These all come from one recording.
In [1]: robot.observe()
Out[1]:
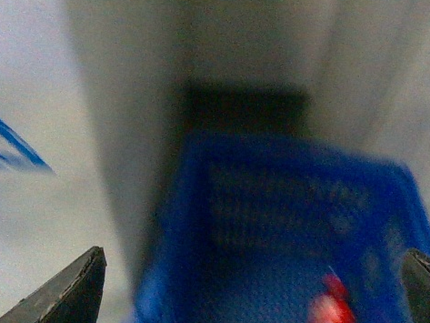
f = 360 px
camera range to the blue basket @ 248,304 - 0.584 meters
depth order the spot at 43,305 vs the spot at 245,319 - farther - the spot at 245,319
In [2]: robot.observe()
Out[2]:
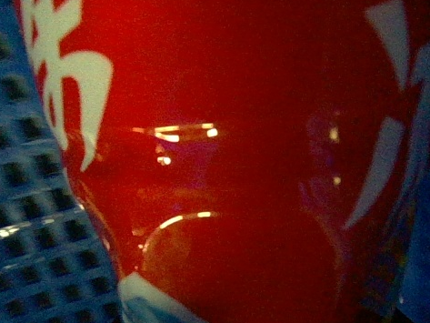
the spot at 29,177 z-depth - 0.134 meters
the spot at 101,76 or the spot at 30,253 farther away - the spot at 30,253
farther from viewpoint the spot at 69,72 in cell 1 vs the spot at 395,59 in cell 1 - the spot at 395,59 in cell 1
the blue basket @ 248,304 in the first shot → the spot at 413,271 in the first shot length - 0.533 meters
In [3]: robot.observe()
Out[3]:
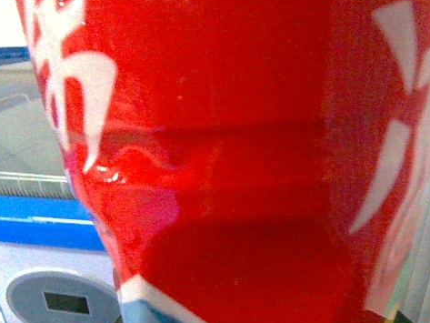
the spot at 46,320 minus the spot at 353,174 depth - 0.207 meters
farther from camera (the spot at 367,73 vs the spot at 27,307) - the spot at 27,307
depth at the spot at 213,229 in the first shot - 0.630 meters
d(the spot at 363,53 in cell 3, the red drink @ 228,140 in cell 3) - 0.025 meters
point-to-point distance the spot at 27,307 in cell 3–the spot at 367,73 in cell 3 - 0.293 meters
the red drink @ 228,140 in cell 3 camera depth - 0.058 meters
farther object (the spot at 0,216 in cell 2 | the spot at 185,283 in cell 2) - the spot at 0,216 in cell 2
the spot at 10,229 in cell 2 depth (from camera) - 0.141 meters
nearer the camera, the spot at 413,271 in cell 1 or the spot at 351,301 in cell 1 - the spot at 413,271 in cell 1
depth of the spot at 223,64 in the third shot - 0.055 meters
